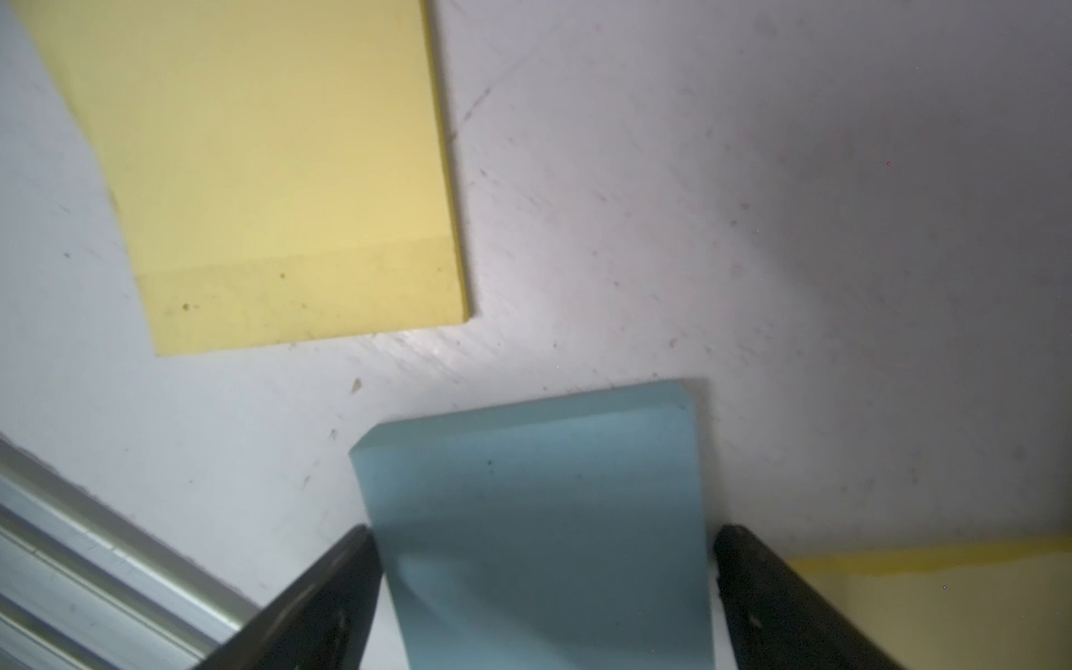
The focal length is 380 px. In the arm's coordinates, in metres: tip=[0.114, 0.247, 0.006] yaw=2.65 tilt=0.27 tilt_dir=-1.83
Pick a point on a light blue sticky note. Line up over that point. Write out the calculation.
Light blue sticky note: pixel (534, 506)
Going straight down, the gripper lands at: (540, 547)
Error right in the picture ≈ -0.001 m
Error up in the picture ≈ 0.017 m
Picture right, in the arm's axes = (cos(yaw), sin(yaw)) = (cos(2.65), sin(2.65)) = (-0.882, 0.472)
Picture up, in the arm's axes = (-sin(yaw), cos(yaw)) = (-0.472, -0.882)
Move = error right × picture right + error up × picture up = -0.001 × (-0.882, 0.472) + 0.017 × (-0.472, -0.882) = (-0.007, -0.015) m
Goal = tip + move = (0.114, 0.247) + (-0.007, -0.015) = (0.107, 0.232) m
Distance to move = √((-0.007)² + (-0.015)²) = 0.017 m
Lined up before moving (within 0.02 m)? 0.017 < 0.02, so yes
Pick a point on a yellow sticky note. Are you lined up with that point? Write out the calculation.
Yellow sticky note: pixel (258, 119)
Going straight down, the gripper lands at: (540, 547)
Error right in the picture ≈ -0.060 m
Error up in the picture ≈ 0.094 m
Picture right, in the arm's axes = (cos(yaw), sin(yaw)) = (cos(2.65), sin(2.65)) = (-0.882, 0.472)
Picture up, in the arm's axes = (-sin(yaw), cos(yaw)) = (-0.472, -0.882)
Move = error right × picture right + error up × picture up = -0.060 × (-0.882, 0.472) + 0.094 × (-0.472, -0.882) = (0.009, -0.111) m
Goal = tip + move = (0.114, 0.247) + (0.009, -0.111) = (0.123, 0.136) m
Distance to move = √(0.009² + (-0.111)²) = 0.111 m
Lined up (within 0.02 m)? 0.111 ≥ 0.02, so no
